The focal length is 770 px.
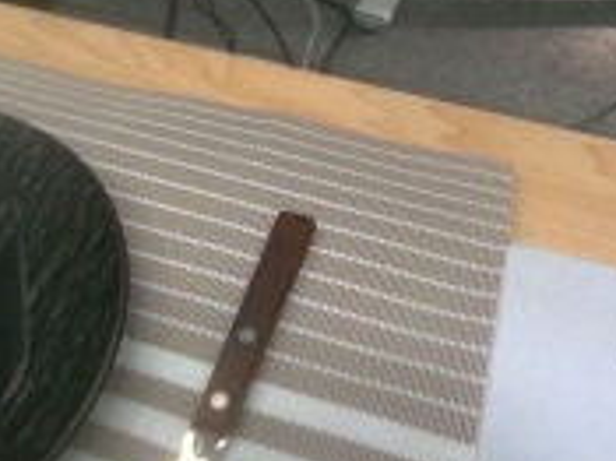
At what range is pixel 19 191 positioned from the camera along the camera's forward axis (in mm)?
302

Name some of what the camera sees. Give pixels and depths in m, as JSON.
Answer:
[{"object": "fork", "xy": [216, 441], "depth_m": 0.258}]

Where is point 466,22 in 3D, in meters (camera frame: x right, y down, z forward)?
(0.294, -0.389, 1.440)

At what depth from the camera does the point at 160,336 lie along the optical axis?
28.4cm

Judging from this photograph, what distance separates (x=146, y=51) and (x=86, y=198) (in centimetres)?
15.2

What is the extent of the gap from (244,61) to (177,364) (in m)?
0.200

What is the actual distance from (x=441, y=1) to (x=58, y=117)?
4.072 ft

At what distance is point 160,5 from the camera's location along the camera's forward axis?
1444 mm

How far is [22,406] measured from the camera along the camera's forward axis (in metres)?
0.247

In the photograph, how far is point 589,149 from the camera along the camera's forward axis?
1.260 feet

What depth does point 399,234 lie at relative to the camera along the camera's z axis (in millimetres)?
321

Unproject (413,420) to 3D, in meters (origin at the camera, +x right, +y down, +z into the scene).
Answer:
(0.036, 0.065, 0.269)

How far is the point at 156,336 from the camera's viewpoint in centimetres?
28.4

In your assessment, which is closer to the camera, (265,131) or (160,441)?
(160,441)

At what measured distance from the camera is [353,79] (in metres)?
1.334

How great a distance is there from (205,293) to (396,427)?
0.087 metres

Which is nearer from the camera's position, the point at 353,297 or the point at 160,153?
the point at 353,297

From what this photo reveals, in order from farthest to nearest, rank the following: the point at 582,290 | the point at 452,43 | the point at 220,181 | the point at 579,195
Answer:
the point at 452,43, the point at 579,195, the point at 220,181, the point at 582,290
